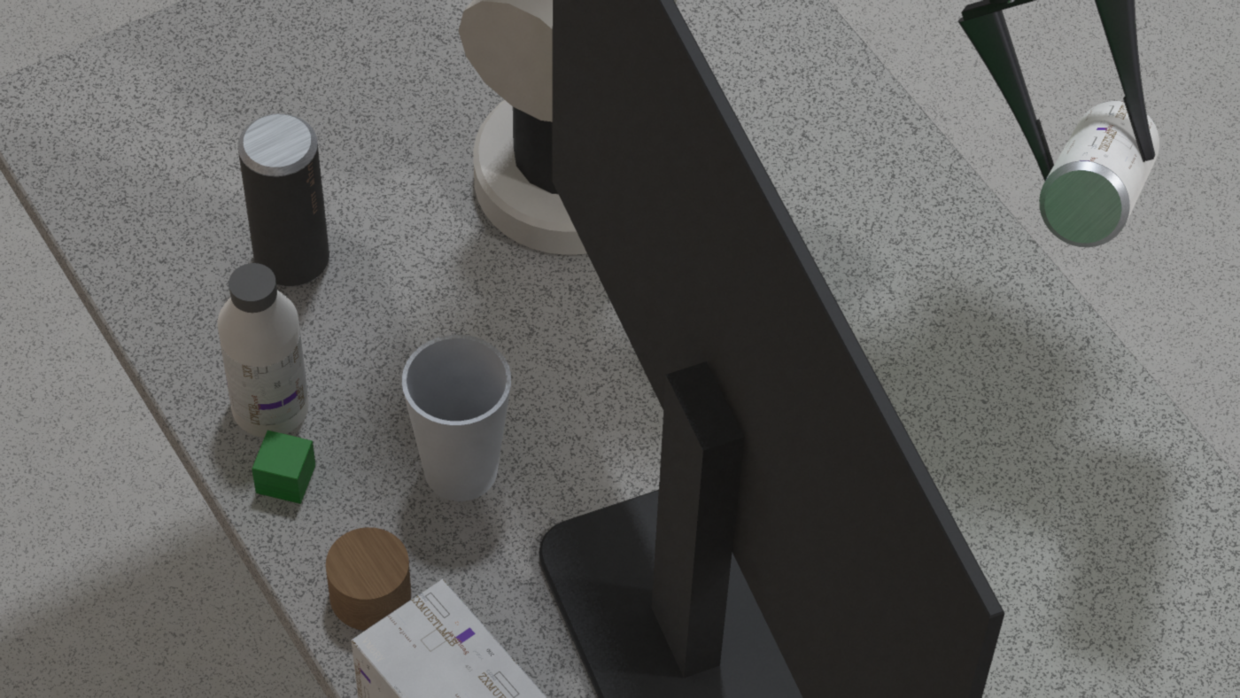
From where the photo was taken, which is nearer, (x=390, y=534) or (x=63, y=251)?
(x=390, y=534)

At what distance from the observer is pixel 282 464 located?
1859 millimetres

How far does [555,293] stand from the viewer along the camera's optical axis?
6.500ft

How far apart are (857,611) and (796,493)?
7.9 centimetres

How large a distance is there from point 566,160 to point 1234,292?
3.867 ft

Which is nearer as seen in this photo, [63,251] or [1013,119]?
[63,251]

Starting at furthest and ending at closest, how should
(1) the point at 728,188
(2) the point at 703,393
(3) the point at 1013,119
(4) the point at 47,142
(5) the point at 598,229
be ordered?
(3) the point at 1013,119, (4) the point at 47,142, (5) the point at 598,229, (2) the point at 703,393, (1) the point at 728,188

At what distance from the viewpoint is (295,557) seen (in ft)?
6.09

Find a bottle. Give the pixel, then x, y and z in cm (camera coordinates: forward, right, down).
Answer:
[262, 353], at (182.7, -23.1, 0.3)

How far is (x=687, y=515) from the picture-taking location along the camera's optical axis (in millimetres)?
1658

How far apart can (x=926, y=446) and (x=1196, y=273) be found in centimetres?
96.3

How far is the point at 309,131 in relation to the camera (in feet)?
6.19

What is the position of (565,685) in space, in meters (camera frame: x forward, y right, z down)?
(1.807, -0.035, 0.215)

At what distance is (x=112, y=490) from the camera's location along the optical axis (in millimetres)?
2628

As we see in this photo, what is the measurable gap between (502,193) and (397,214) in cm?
8.4

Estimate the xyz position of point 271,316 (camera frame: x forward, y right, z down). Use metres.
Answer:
(1.817, -0.224, -0.021)

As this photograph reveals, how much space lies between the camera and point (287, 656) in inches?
99.73

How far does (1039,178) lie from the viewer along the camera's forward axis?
2860 mm

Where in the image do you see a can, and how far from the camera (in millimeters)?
(284, 197), 1891 millimeters
